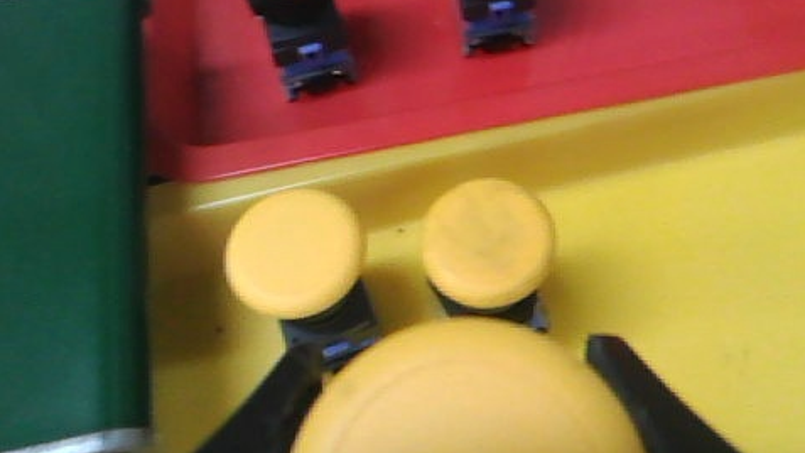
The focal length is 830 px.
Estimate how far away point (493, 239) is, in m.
0.229
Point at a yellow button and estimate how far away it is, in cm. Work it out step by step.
Position in the image: (296, 247)
Endpoints: (225, 254), (363, 254)
Size in pixels = 363 - 225 = 138 px
Actual size ≈ 3.8 cm
Depth = focal length · actual size / size in pixels = 830 · 3.8 / 138 = 22.9 cm
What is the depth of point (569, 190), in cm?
31.9
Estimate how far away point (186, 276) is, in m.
0.302
